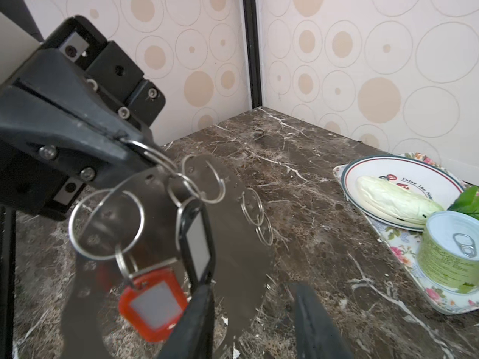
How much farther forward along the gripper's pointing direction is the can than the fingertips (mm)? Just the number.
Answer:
157
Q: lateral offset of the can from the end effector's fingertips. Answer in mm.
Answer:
right: 248
